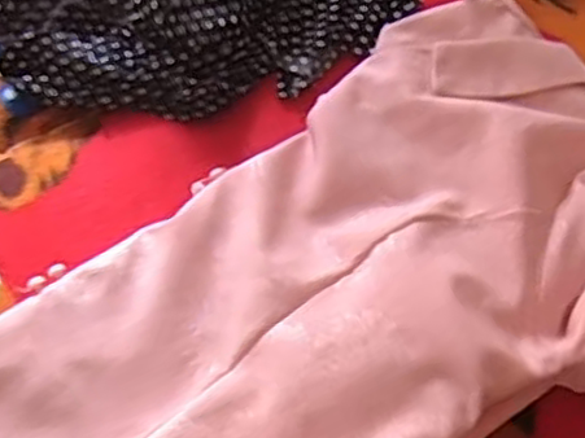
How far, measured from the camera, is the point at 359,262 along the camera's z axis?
0.516 meters

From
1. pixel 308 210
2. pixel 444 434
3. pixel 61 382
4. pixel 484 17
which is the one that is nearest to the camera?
pixel 444 434

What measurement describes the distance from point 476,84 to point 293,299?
20.6 centimetres

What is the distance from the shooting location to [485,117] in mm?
545

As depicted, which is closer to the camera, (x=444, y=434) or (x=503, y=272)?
(x=444, y=434)

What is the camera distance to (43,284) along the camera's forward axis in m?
0.519

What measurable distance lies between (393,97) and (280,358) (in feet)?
0.651

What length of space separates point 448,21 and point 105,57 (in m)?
0.245

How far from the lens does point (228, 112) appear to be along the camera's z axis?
597mm

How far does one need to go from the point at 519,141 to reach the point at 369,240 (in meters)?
0.119

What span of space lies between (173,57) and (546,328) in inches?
12.19

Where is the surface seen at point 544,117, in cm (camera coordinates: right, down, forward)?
(16.7, -6.7, 54.6)

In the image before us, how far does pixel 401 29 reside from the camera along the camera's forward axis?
60.2 centimetres

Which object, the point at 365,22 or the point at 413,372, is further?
the point at 365,22

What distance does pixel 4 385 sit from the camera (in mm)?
488

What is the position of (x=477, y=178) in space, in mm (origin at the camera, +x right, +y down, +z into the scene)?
(121, -27, 540)

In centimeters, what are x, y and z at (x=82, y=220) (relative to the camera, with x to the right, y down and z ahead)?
(-13.7, 0.1, 55.9)

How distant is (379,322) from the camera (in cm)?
47.5

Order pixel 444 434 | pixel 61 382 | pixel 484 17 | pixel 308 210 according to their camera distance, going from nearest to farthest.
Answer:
pixel 444 434
pixel 61 382
pixel 308 210
pixel 484 17

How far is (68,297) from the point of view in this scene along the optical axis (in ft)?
1.672

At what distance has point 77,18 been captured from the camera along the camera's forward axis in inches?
23.87

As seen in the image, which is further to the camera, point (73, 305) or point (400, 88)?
point (400, 88)
